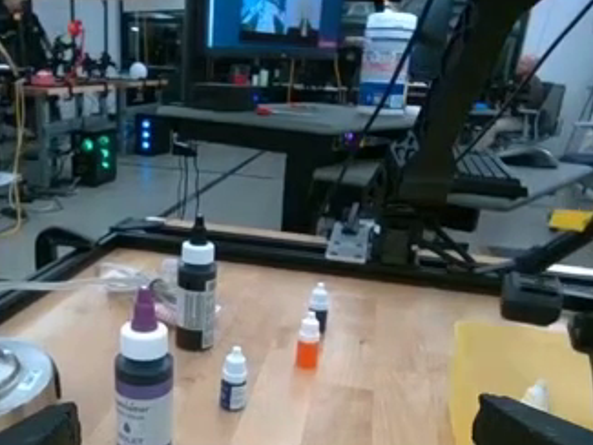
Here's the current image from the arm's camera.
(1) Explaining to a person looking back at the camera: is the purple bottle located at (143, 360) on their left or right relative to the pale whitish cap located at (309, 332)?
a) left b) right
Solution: b
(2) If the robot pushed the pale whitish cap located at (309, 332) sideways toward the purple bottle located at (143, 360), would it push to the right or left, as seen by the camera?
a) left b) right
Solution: a
